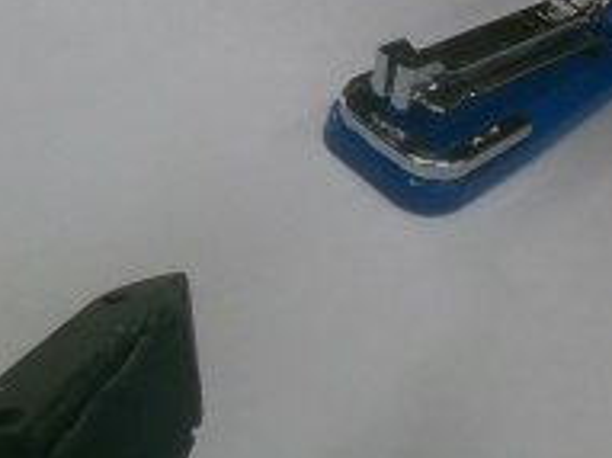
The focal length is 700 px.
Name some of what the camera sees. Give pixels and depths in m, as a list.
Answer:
- stapler (491, 104): 0.226 m

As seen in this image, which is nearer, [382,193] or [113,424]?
[113,424]

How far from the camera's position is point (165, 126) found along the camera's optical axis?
245 mm

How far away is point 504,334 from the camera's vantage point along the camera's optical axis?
0.185 meters

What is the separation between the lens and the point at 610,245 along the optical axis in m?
0.208

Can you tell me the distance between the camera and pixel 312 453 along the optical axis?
0.536 feet

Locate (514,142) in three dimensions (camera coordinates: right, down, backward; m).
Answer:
(0.068, -0.028, -0.222)

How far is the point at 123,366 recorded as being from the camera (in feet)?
0.258

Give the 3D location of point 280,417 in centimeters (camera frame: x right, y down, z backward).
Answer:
(-0.6, 4.6, -17.0)

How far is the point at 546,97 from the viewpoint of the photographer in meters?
0.239

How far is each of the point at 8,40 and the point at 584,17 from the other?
0.211 m

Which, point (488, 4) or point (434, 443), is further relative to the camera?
point (488, 4)

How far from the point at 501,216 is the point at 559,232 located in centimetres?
1.9

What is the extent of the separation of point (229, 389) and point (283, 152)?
9.0 cm

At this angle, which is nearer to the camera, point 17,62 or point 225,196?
point 225,196

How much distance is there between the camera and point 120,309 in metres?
0.087

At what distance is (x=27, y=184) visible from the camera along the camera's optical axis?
22.6 centimetres

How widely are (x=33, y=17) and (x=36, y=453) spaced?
0.256 metres
